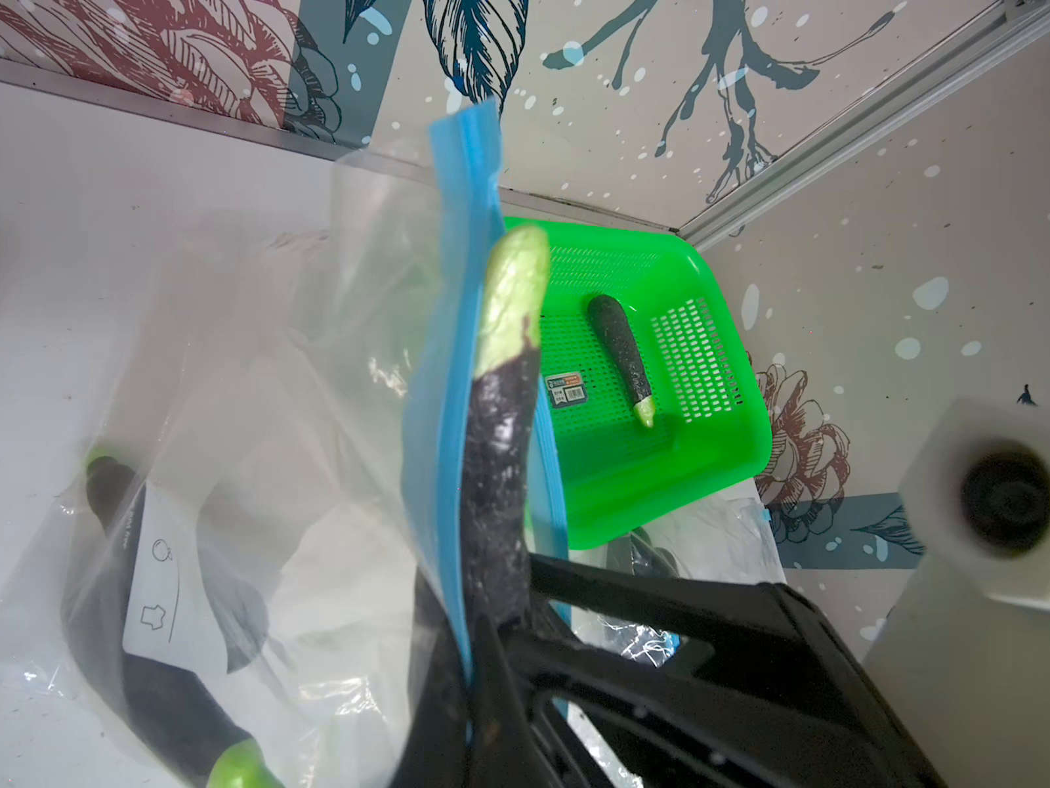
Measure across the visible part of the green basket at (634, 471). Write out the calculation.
Actual size ~ 27.0 cm
Edges: (620, 229), (674, 509)
Apparent size = sqrt((674 - 620)**2 + (509 - 229)**2) = 285 px
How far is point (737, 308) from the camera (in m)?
0.709
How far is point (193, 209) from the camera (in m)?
0.358
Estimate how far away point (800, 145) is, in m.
0.610
